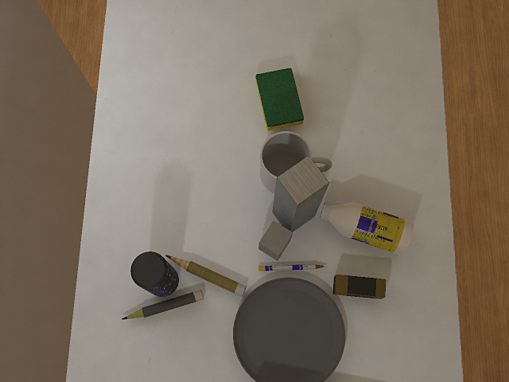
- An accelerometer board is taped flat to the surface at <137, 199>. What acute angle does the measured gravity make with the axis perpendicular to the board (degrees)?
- Roughly 0 degrees
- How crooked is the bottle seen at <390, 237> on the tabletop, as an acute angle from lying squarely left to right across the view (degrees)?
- Roughly 19 degrees
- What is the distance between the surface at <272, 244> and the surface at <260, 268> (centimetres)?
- Roughly 6.0 centimeters
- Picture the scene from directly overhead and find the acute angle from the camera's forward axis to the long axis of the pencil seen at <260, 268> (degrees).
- Roughly 88 degrees
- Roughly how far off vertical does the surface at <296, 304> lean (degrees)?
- Roughly 90 degrees
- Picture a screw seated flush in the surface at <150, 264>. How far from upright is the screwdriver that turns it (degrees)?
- Roughly 0 degrees
